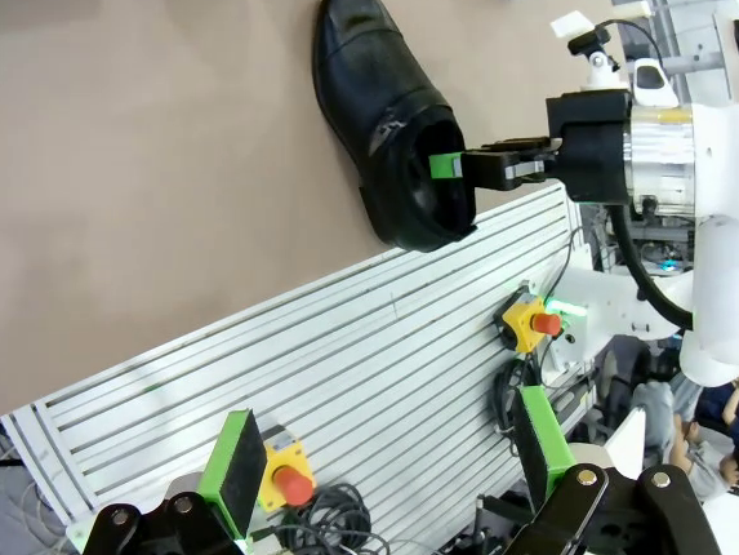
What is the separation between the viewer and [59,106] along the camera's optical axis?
286mm

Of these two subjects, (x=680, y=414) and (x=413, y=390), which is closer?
(x=413, y=390)

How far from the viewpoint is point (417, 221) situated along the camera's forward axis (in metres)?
0.402

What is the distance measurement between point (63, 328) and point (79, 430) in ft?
0.665

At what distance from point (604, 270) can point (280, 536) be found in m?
2.458

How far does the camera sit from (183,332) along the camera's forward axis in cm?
36.7

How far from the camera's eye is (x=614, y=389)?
2.685 metres

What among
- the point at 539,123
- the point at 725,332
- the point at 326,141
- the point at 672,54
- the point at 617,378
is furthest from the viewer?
the point at 672,54

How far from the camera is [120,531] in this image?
0.092 m

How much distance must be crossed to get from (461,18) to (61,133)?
46.2 centimetres

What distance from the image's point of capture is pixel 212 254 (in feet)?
1.228

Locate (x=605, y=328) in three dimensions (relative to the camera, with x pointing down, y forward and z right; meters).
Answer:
(0.095, 0.790, 0.437)

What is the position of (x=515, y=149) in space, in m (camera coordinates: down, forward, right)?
(-0.103, 0.355, 0.117)

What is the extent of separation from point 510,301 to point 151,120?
0.669 metres

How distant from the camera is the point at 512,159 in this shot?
0.335m

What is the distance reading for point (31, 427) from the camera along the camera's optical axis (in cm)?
40.0

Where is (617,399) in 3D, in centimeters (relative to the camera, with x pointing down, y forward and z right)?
(78.7, 265.3, 158.6)

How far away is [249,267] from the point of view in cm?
39.6

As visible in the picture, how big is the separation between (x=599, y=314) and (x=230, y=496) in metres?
0.812

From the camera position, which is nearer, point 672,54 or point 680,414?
point 680,414

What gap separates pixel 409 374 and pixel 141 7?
594mm

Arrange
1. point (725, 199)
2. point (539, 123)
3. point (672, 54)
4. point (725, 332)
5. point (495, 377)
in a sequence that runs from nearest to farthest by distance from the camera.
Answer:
1. point (725, 199)
2. point (725, 332)
3. point (539, 123)
4. point (495, 377)
5. point (672, 54)

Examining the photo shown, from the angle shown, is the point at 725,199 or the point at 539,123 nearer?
the point at 725,199
